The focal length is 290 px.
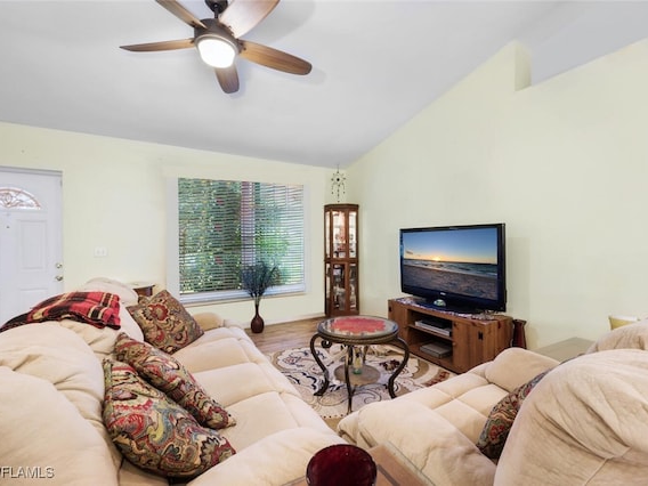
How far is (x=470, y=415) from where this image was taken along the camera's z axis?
1243 mm

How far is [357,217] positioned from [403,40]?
2.49m

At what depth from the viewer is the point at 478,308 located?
269 cm

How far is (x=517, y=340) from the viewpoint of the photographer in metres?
2.45

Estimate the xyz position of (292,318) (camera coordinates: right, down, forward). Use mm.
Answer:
(-451, 1130, 4413)

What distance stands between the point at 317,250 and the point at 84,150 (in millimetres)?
3004

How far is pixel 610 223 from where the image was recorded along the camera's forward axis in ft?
6.52

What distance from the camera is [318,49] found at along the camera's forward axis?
2362 mm

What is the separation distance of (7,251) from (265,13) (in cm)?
354

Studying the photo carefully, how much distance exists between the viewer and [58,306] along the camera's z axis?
55.0 inches

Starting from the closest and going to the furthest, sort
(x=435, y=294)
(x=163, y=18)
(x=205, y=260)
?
(x=163, y=18)
(x=435, y=294)
(x=205, y=260)

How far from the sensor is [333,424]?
1.97 meters

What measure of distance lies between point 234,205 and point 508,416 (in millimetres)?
3845

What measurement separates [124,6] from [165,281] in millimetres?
2738

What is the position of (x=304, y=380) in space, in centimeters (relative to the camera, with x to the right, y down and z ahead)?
(-16, 119, 255)

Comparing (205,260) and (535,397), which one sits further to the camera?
(205,260)

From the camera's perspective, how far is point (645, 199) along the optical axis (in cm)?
183

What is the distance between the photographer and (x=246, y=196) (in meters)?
4.21

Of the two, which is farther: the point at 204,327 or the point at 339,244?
the point at 339,244

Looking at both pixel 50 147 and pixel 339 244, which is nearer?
pixel 50 147

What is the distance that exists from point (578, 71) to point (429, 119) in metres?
1.39

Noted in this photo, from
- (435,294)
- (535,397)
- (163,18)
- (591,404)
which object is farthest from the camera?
(435,294)

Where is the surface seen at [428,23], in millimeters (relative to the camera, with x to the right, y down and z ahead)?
(804, -1678, 2194)
